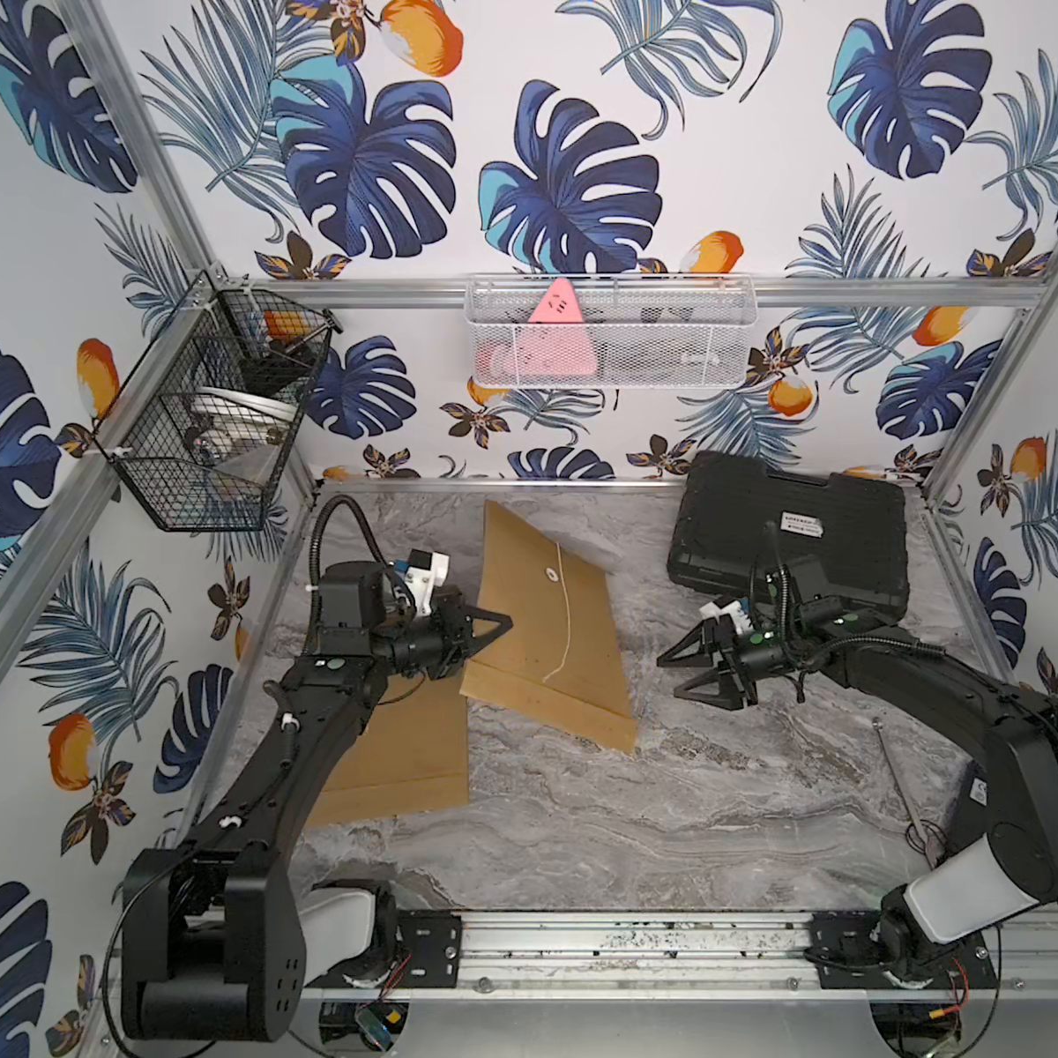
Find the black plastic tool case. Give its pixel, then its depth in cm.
(838, 538), 106.8 cm
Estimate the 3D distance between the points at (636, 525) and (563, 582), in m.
0.29
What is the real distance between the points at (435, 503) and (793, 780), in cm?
76.2
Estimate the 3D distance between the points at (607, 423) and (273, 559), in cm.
64.2
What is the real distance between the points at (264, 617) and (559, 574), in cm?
54.3
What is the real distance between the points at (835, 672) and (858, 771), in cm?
31.2
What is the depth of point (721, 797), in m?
0.88
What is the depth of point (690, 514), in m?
1.10
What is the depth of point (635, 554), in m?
1.15
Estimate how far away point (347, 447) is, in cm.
123.1
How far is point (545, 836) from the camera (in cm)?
84.9
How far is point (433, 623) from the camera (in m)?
0.73
